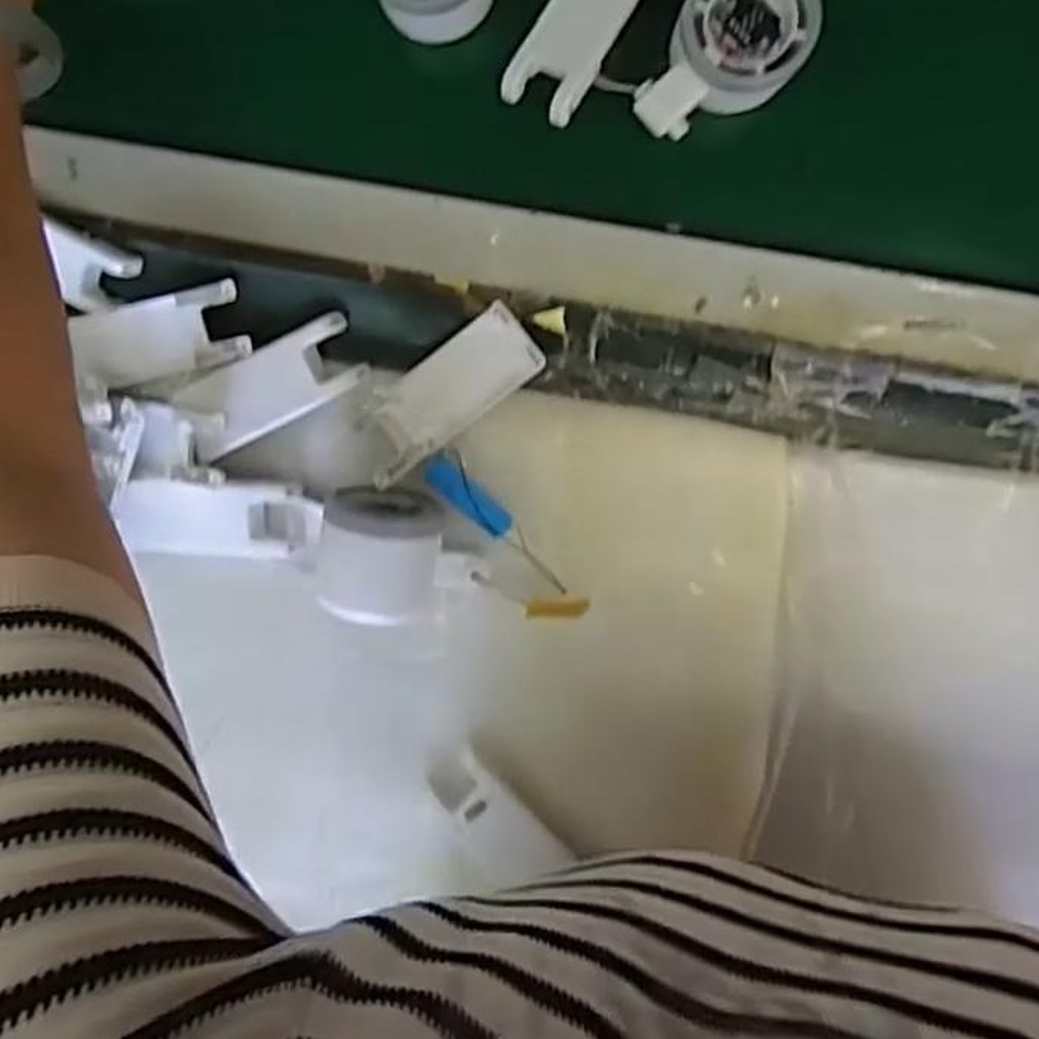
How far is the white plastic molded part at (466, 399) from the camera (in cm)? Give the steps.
Opposite edges: (381, 479), (544, 354)
Real size ≈ 10.4 cm
Apparent size = √((544 - 381)² + (479 - 354)²) = 205 px
Focal length ≈ 910 px
Depth = focal length × real size / apparent size = 910 × 10.4 / 205 = 46.2 cm
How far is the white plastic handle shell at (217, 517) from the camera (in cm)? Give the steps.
Opposite edges: (115, 514), (321, 524)
Real size ≈ 10.8 cm
Apparent size = √((321 - 115)² + (524 - 514)²) = 206 px
Depth = focal length × real size / apparent size = 910 × 10.8 / 206 = 47.7 cm
